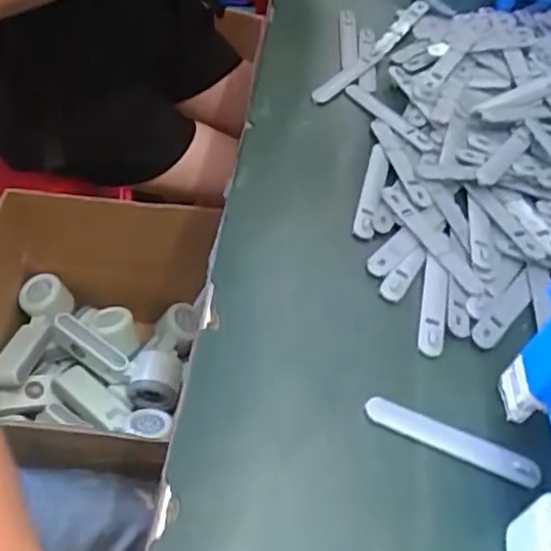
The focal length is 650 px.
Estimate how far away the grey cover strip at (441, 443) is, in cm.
35.7
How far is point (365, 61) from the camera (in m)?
0.58
